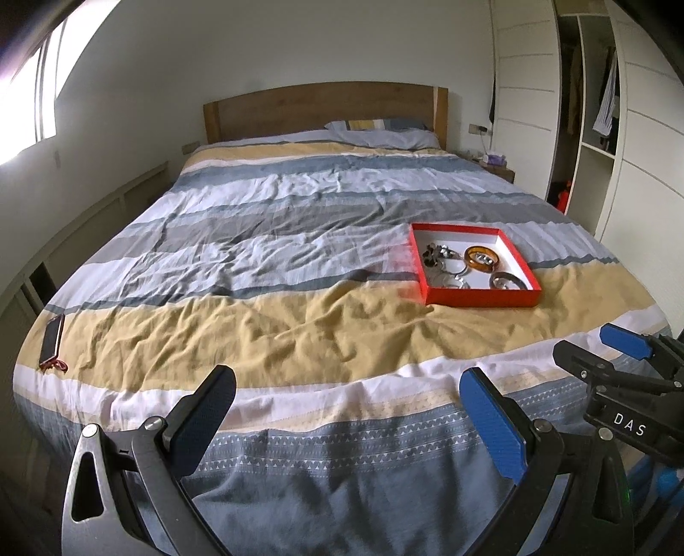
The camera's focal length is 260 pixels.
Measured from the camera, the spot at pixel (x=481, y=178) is 0.96 m away.
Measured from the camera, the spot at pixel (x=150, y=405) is 0.23 m away.
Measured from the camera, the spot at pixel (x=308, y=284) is 0.42 m away.
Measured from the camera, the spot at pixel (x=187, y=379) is 0.28 m away.
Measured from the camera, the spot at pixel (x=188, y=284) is 0.42 m away.
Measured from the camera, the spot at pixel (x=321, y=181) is 0.90 m away.
